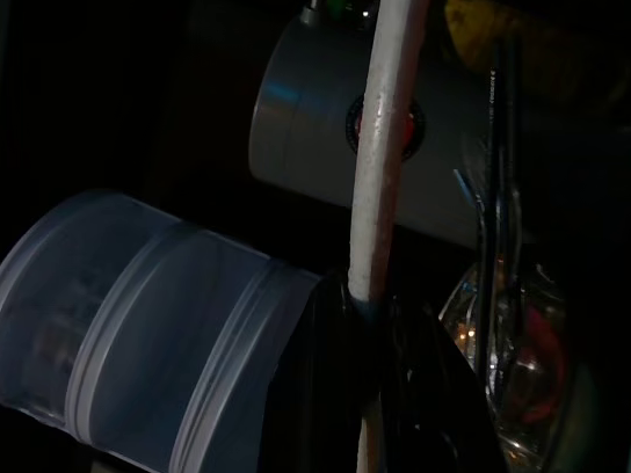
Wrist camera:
Is distance camera to the spot at (100, 299) smaller than 200 mm? Write 1 for yes and 0 for no.
=> 0
Is distance camera to the spot at (234, 354) smaller than 500 mm? Write 1 for yes and 0 for no.
=> 1
Is distance camera to the spot at (30, 290) smaller than 300 mm? Write 1 for yes and 0 for no.
=> 0
Is distance camera to the spot at (217, 341) smaller than 200 mm? Write 1 for yes and 0 for no.
=> 0
